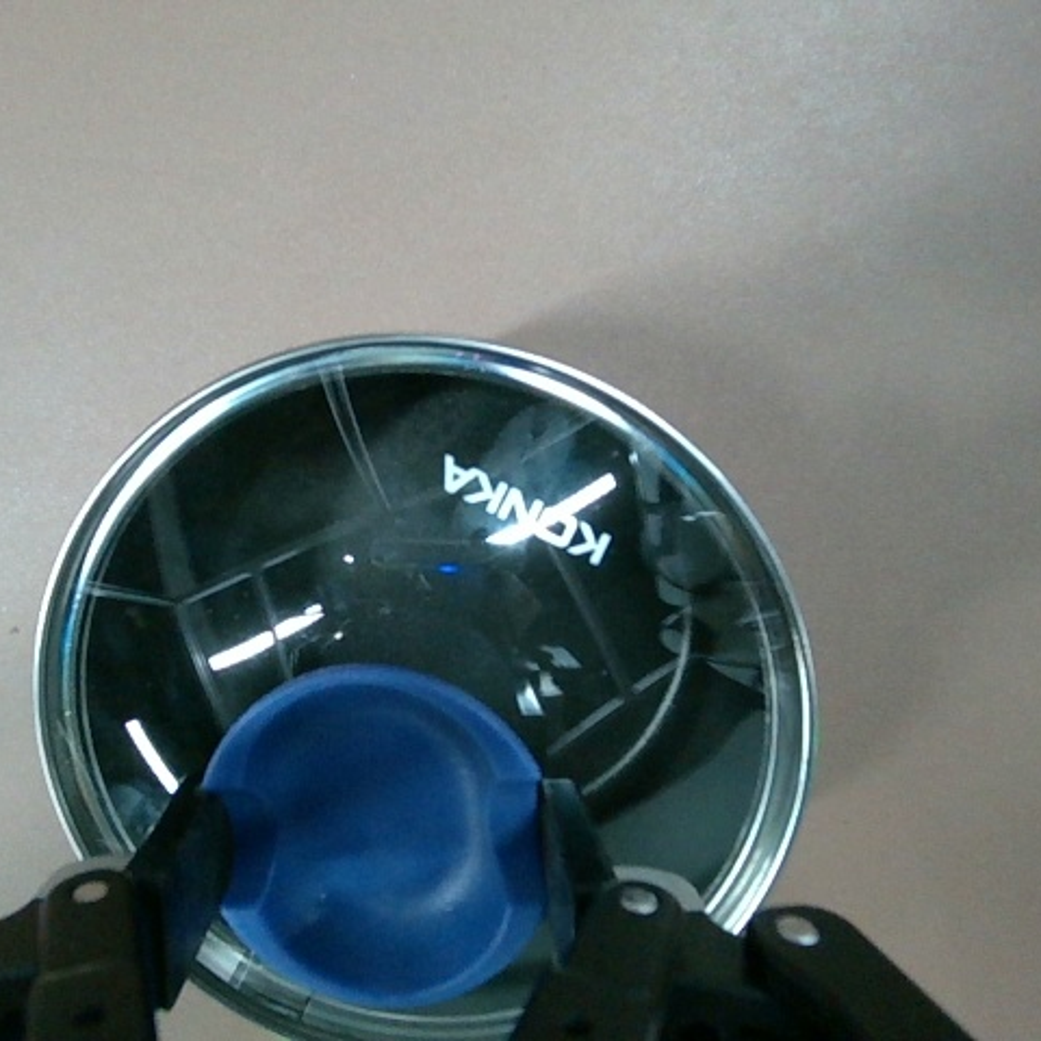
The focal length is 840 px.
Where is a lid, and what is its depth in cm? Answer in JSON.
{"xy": [456, 510], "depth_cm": 19.9}
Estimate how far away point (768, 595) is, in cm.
16.3
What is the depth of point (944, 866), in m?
0.268
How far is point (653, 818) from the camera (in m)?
0.203
